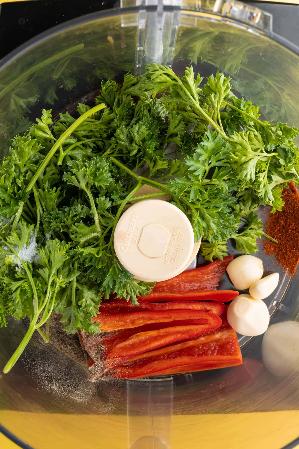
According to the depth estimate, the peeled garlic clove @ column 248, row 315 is 288 mm from the camera.
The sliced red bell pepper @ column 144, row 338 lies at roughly 280 mm from the camera.
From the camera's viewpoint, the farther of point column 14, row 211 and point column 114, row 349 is point column 114, row 349.
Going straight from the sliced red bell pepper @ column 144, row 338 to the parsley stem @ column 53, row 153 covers 123 mm.
